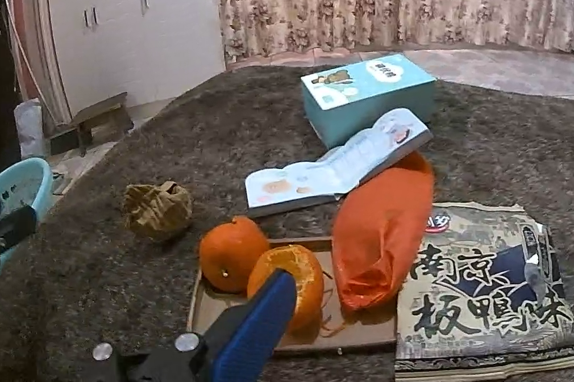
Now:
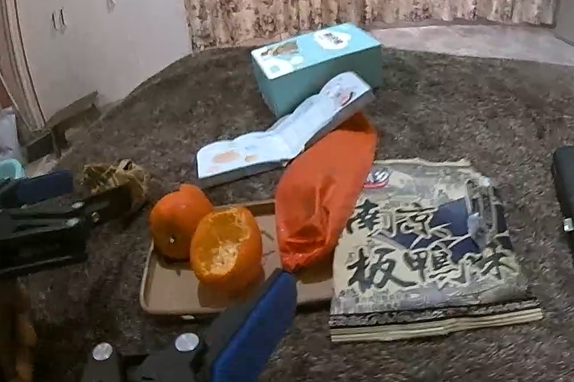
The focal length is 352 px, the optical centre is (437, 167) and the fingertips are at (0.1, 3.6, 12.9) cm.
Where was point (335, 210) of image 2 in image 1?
[399, 255]
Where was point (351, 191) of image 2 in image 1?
[413, 235]
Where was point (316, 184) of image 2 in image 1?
[380, 228]
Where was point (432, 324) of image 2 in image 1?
[493, 369]
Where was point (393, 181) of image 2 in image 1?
[453, 226]
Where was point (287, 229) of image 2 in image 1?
[347, 269]
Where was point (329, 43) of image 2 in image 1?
[382, 75]
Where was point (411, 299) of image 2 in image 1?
[476, 346]
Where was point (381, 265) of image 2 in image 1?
[446, 312]
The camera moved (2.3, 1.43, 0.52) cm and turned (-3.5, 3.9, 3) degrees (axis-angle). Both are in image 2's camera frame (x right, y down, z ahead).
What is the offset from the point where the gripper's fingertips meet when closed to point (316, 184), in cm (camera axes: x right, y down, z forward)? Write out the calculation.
Match in image 1: (380, 228)
Lens distortion: too large to triangulate
Depth by eye ≈ 18.4 cm
Right of the camera ≈ -6.6 cm
Down from the camera ≈ 0.9 cm
Offset = (right, down, depth) - fingertips = (-6.6, 0.9, 18.4) - (0.1, 3.6, 12.9) = (-6.7, -2.7, 5.5) cm
Between the fingers? no
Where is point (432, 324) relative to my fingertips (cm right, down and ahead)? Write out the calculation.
Match in image 1: (493, 369)
Lens distortion: too large to triangulate
Depth by eye ≈ 14.2 cm
Right of the camera ≈ -0.2 cm
Down from the camera ≈ 6.9 cm
Offset = (right, down, depth) - fingertips = (-0.2, 6.9, 14.2) - (0.1, 3.6, 12.9) = (-0.3, 3.3, 1.3) cm
Between the fingers? no
